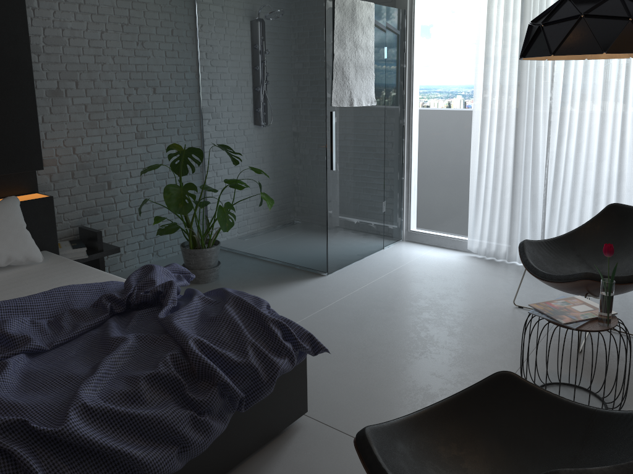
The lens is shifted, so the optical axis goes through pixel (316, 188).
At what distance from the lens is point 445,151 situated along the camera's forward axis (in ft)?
15.9

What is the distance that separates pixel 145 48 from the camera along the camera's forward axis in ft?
14.3

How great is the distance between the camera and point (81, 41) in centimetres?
395

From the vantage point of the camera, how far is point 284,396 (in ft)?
7.53

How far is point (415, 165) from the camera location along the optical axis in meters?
5.05

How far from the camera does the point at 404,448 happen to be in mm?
1698

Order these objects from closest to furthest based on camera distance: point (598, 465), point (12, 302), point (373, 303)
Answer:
point (598, 465) → point (12, 302) → point (373, 303)

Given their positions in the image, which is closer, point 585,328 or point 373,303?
point 585,328

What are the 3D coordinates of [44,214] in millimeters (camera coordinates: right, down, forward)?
(-1778, 171, 3566)

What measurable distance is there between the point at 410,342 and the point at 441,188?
208 centimetres

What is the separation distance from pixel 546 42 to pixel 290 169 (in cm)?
250

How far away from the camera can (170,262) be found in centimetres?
463

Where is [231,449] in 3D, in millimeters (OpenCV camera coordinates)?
(-322, 992, 2070)

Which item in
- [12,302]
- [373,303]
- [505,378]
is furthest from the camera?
[373,303]

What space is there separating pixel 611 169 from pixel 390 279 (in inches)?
70.0

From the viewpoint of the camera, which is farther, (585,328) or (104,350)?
(585,328)

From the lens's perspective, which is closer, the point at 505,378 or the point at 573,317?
the point at 505,378

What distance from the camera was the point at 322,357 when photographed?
9.81 feet

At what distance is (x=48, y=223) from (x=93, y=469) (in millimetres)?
2440

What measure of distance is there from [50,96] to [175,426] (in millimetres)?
2920

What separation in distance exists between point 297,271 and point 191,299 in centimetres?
221

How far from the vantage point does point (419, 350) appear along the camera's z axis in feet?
10.0

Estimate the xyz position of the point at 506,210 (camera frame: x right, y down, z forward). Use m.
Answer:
(1.56, 0.18, 4.48)
